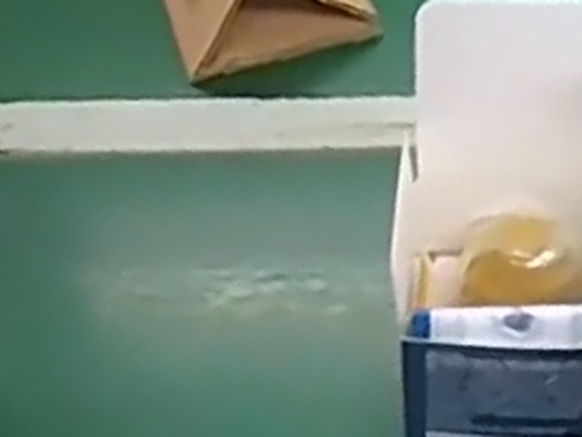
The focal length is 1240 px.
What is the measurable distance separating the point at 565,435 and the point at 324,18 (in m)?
0.30

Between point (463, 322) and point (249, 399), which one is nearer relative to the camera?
point (463, 322)

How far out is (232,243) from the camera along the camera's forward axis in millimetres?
723

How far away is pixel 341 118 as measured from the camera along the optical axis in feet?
2.24

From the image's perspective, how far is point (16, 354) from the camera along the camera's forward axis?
667 mm

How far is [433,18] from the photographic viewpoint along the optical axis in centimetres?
45.8

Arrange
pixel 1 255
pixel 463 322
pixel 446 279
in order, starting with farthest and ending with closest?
1. pixel 1 255
2. pixel 446 279
3. pixel 463 322

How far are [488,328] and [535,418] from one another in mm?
57

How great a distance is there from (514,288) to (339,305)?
26.3 centimetres

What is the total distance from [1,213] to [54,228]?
0.105ft

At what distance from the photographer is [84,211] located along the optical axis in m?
0.68

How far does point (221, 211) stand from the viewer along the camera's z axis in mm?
716

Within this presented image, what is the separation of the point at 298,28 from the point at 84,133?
13.3 centimetres

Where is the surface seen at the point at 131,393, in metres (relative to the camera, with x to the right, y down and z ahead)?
(-0.089, 0.098, 0.701)

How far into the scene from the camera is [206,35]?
2.303 feet

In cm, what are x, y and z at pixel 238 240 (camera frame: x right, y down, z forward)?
(-3.0, 1.3, 72.4)

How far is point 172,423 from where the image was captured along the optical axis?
710 millimetres

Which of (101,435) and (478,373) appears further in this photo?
(101,435)

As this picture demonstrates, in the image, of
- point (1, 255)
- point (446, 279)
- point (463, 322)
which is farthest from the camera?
point (1, 255)

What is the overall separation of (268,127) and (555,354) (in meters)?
0.27

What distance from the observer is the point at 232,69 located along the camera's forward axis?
710 mm

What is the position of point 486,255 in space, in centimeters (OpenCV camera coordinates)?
(7.9, 1.5, 49.7)

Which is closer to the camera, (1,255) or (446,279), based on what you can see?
(446,279)
